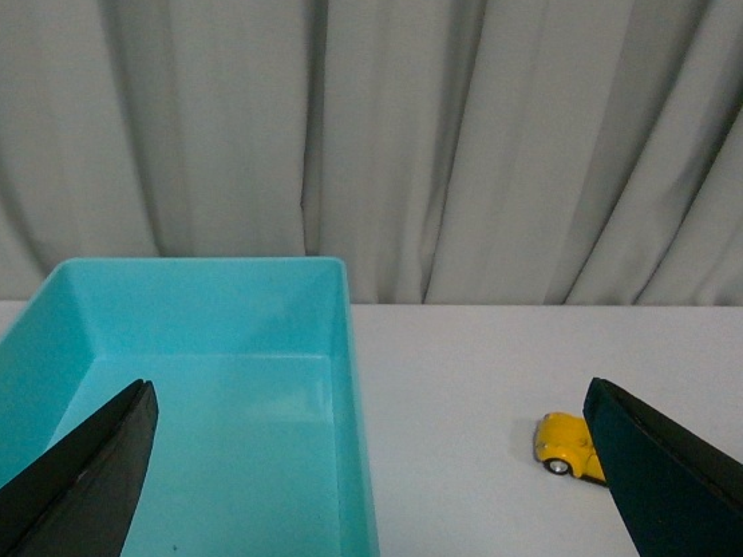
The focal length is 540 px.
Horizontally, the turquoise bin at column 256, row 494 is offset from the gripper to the left.
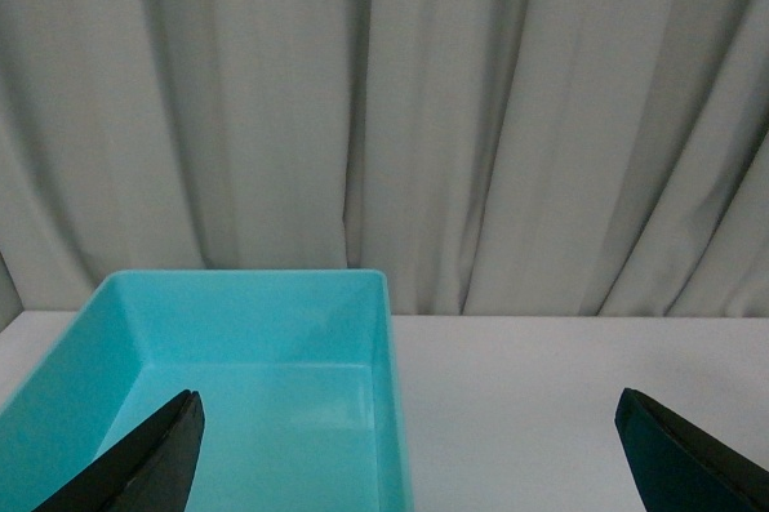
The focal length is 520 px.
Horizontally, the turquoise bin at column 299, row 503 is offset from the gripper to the left.
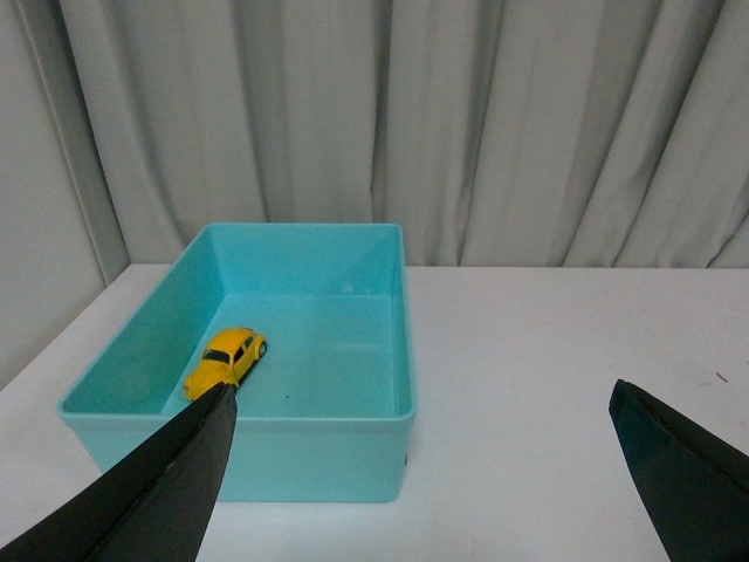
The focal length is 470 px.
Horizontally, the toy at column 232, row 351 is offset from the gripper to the left.
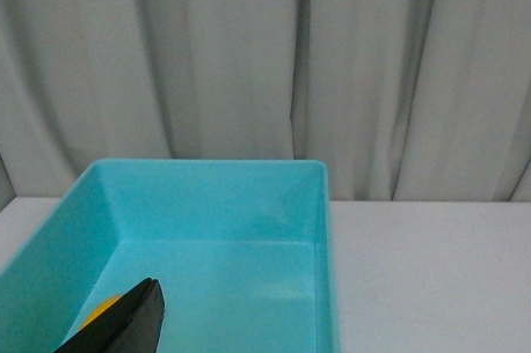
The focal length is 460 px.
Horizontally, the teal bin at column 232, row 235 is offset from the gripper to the left.
